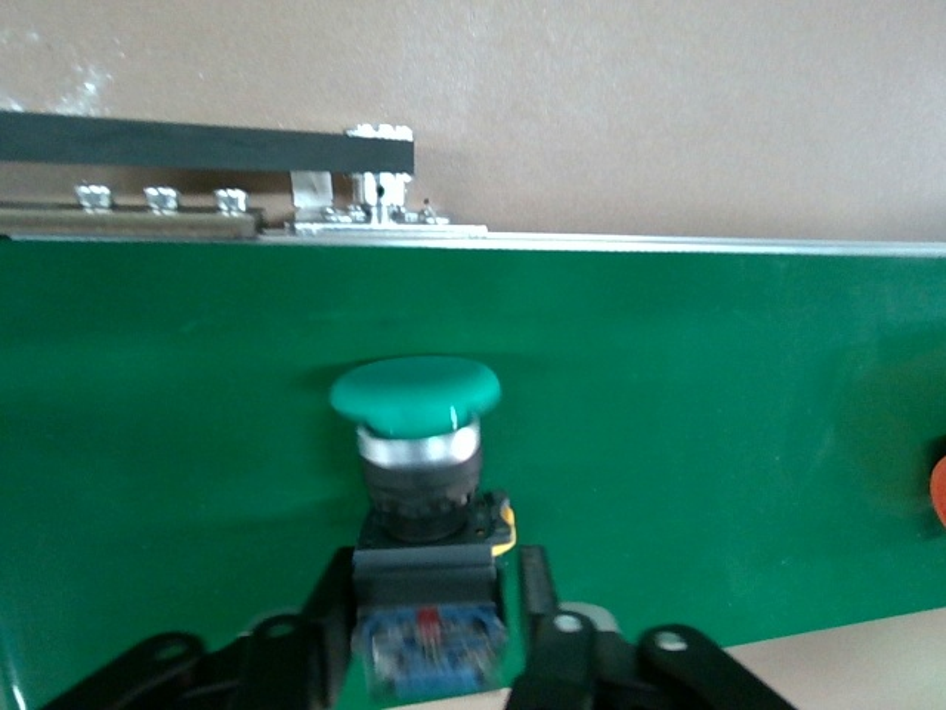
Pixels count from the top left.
Determine the lateral and vertical displacement of the end effector required to align it with the green-capped button at <429, 395> in the gripper's frame. Report lengths in cm.
Left 0.1 centimetres, then up 5.7 centimetres

